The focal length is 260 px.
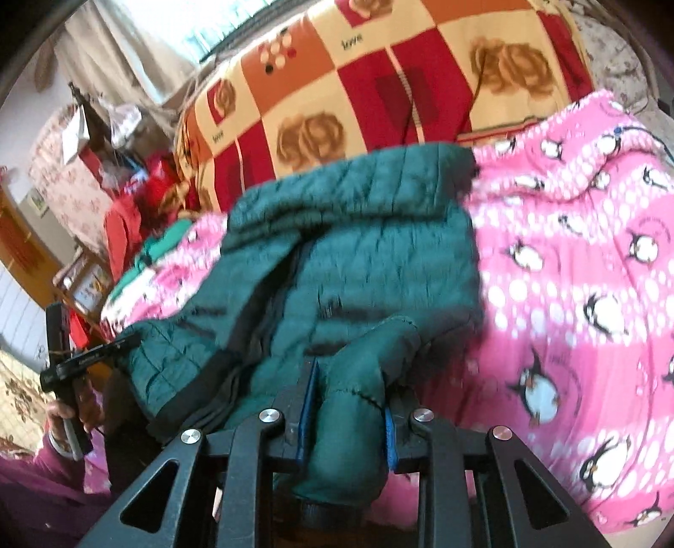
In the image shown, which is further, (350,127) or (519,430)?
(350,127)

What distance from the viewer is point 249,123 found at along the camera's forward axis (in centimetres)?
64.7

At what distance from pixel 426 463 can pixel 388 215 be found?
1.042ft

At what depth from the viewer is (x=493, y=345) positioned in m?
0.180

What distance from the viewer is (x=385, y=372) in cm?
9.4

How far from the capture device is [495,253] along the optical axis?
24.0 cm

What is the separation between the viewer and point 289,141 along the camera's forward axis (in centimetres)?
60.3

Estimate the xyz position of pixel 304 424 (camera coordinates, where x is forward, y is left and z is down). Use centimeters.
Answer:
(7.2, 1.0, 4.7)

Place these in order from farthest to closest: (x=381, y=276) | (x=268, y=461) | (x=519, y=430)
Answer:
(x=381, y=276)
(x=519, y=430)
(x=268, y=461)

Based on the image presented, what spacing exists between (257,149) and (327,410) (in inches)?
29.41

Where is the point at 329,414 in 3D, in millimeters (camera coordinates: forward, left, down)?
(80, 3, 48)

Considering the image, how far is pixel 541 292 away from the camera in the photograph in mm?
189

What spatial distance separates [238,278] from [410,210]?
26.5 centimetres

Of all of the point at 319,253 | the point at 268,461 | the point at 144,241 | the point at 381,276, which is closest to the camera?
the point at 268,461

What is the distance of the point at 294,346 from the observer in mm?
244

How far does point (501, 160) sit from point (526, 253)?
244mm

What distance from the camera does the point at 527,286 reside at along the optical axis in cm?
19.8

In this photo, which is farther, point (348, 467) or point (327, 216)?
point (327, 216)

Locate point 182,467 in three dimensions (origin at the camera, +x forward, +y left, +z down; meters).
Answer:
(0.046, 0.042, 0.050)

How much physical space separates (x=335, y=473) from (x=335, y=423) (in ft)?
0.059

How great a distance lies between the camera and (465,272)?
0.215 metres

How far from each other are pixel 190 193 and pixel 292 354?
0.860 m

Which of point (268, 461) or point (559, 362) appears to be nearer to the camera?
point (268, 461)
